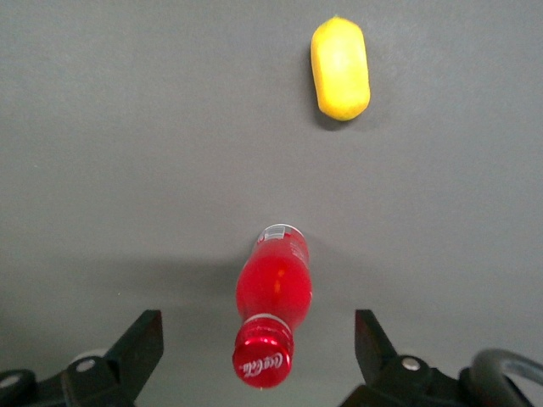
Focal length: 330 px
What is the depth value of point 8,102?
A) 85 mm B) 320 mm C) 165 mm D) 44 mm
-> B
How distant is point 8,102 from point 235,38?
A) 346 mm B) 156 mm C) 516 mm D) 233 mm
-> D
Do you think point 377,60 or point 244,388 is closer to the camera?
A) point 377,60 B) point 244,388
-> A
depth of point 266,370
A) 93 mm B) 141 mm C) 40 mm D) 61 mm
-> B
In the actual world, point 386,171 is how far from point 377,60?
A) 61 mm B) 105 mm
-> B
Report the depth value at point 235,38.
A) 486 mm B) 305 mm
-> B
